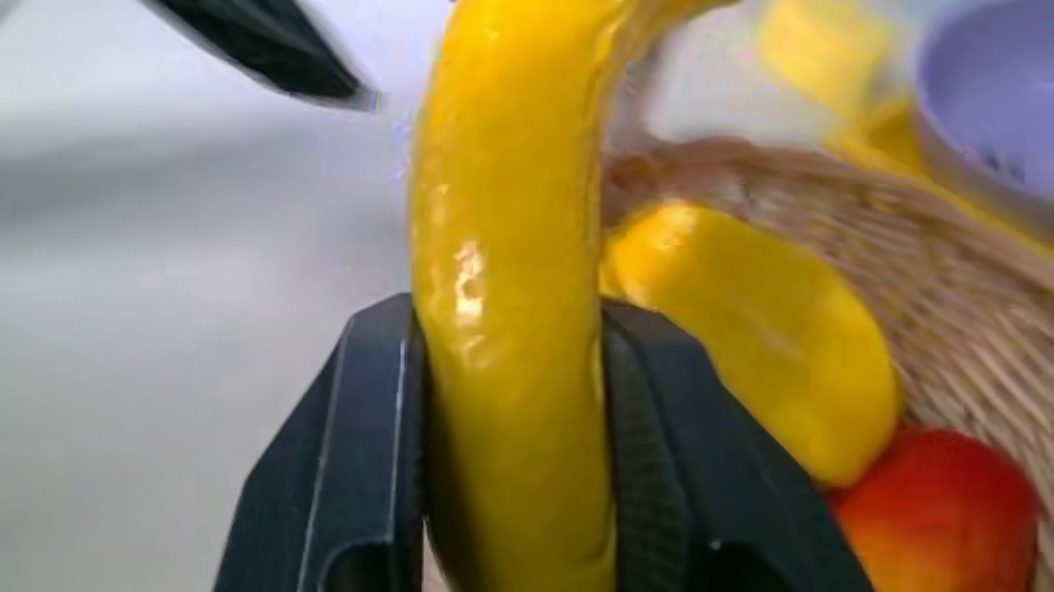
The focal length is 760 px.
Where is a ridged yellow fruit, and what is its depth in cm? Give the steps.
Location: (794, 341)
Edges: (646, 212), (891, 434)
Apparent size = √((891 − 646)² + (434 − 212)²) = 331 px
Physical size ≈ 9.4 cm
Depth = focal length × physical size ÷ apparent size = 760 × 9.4 ÷ 331 = 21.6 cm
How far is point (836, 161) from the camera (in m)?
0.240
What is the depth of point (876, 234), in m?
0.252
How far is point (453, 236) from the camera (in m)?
0.078
